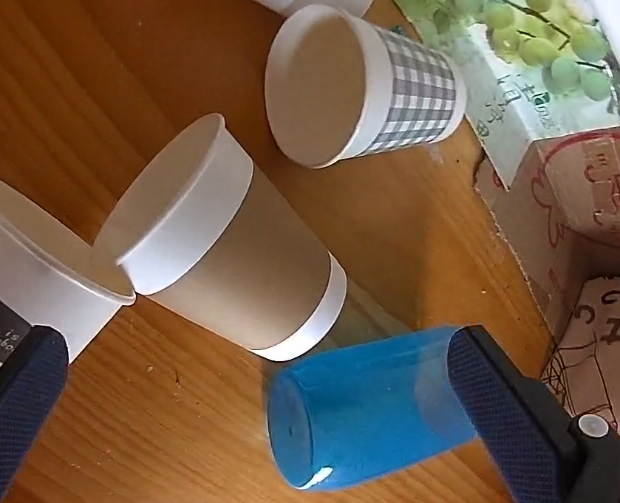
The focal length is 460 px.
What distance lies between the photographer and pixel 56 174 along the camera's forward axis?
0.165 m

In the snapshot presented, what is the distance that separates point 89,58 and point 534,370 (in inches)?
15.05

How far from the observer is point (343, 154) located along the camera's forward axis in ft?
0.586

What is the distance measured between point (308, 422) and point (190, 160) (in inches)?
4.42

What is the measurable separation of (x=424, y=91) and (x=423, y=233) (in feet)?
0.328

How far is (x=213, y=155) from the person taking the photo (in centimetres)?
13.0

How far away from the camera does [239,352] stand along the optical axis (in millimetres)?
209

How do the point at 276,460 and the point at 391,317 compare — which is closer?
the point at 276,460

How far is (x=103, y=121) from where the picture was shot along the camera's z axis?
173 millimetres

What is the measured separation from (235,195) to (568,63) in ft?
0.810

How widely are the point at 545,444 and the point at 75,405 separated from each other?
17.8 cm

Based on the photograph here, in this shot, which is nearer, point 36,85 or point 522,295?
point 36,85

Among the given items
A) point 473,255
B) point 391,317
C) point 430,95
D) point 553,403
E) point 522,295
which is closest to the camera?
point 553,403

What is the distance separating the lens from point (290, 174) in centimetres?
21.9

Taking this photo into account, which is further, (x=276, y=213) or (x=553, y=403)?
(x=276, y=213)

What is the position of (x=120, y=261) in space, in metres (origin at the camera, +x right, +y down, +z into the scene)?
(-0.056, 0.004, 0.127)

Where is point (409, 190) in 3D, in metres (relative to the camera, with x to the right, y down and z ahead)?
(0.059, -0.034, 0.260)

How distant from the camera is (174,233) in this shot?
126 mm

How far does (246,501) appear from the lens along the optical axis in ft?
0.703

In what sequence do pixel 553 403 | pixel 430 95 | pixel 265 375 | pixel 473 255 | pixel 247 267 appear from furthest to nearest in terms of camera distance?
pixel 473 255 → pixel 265 375 → pixel 430 95 → pixel 247 267 → pixel 553 403

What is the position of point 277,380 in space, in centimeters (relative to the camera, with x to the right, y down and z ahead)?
(-1.4, 5.8, 19.8)

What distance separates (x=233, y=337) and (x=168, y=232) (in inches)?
2.26

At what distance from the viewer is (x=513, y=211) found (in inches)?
12.15
